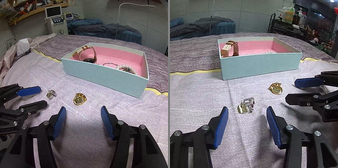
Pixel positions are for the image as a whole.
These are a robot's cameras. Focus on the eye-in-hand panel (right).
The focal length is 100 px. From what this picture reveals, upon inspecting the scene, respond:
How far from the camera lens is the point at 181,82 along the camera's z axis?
0.165m

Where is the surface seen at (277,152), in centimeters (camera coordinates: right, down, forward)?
(3.0, 8.1, 9.3)

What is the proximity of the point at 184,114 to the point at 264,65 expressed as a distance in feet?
0.571

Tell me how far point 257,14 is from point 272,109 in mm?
1507

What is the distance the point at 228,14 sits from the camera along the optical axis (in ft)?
4.027

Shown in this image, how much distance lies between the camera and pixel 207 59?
0.863ft

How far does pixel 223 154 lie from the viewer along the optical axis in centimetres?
8.5

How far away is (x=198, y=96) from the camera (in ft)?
0.478

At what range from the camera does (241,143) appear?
0.099 metres

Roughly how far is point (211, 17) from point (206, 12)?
847 mm

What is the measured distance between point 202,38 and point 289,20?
774 mm

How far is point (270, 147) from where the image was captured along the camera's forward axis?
0.099 meters

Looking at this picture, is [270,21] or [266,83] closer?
[266,83]

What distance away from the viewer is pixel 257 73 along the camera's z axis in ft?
0.697

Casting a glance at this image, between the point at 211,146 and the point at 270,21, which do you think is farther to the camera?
the point at 270,21

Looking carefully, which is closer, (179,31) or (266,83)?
(266,83)

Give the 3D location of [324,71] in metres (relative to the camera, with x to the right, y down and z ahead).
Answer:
(0.153, -0.025, 0.170)
